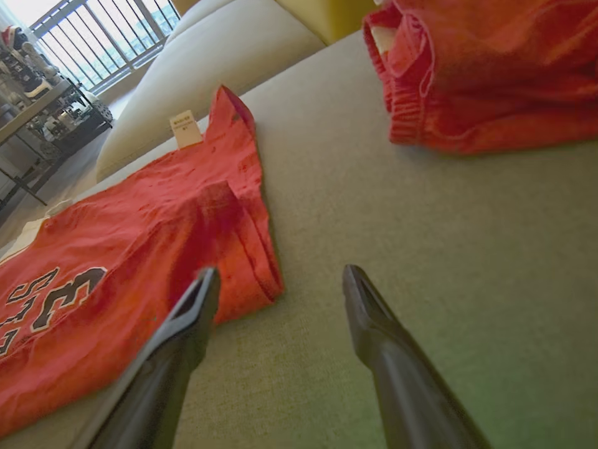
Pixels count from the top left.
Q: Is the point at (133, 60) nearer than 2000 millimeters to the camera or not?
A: No
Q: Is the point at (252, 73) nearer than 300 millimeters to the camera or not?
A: No
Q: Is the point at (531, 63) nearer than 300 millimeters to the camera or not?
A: Yes
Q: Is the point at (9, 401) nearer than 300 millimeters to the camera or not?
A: Yes
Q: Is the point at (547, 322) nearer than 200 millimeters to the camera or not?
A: Yes
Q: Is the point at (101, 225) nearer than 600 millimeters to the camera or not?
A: Yes
